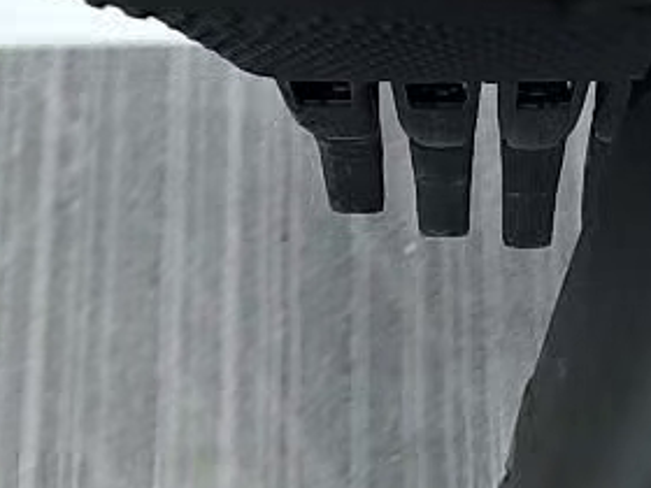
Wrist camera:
> How far away does point (282, 433) sit from the point where this was shot?
Maybe 58.4cm.
> How far away does point (247, 363) sit from the point where this was shot?
Maybe 59.6cm.
> How far away does point (91, 424) sit from the point where this was shot?
Maybe 61.1cm.
> How far away does point (205, 163) sit from the point where this was shot?
Maybe 62.7cm.
